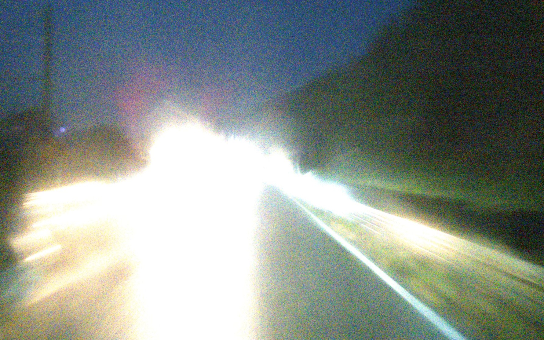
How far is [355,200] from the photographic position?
2017 centimetres

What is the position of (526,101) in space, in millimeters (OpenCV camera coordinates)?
(7654, -1951, 14816)

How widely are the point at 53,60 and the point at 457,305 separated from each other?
941 inches

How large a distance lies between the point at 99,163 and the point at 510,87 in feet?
55.0

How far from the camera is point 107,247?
9608 mm

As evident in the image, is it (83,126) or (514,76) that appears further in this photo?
(83,126)

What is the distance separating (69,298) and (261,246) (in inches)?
172

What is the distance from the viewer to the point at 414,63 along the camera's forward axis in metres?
30.3

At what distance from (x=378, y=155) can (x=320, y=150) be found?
64.8 ft

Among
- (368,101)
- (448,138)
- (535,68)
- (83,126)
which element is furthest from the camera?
(368,101)

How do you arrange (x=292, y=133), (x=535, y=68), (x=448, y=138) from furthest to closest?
(x=292, y=133), (x=448, y=138), (x=535, y=68)

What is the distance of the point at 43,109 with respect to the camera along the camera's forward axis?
2413 cm

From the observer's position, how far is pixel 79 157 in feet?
64.5

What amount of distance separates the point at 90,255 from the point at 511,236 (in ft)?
23.6

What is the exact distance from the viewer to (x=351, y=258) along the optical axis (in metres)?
8.60

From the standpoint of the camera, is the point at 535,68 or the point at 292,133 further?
the point at 292,133

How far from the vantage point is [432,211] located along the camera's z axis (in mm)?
12083

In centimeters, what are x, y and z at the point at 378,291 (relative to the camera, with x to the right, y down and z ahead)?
(139, 150, 641)

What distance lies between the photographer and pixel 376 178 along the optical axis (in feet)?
75.0

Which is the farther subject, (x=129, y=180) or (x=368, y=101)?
(x=368, y=101)

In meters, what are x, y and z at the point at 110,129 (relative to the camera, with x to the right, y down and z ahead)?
(-7.82, -1.88, 23.94)

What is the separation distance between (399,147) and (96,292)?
21026 millimetres

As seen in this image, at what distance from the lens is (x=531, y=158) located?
11765 millimetres
